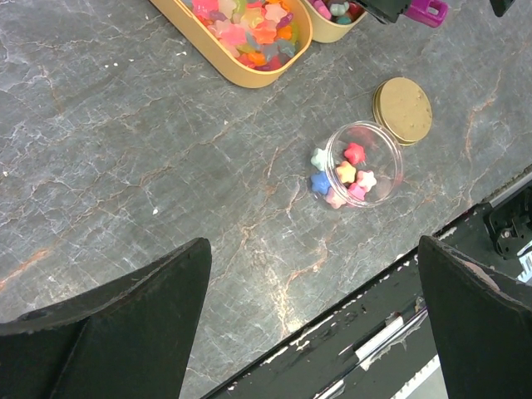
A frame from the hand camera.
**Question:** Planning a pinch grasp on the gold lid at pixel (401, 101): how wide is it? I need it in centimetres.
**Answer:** Approx. 8.4 centimetres

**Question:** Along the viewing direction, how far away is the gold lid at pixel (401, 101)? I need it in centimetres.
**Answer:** Approx. 43.7 centimetres

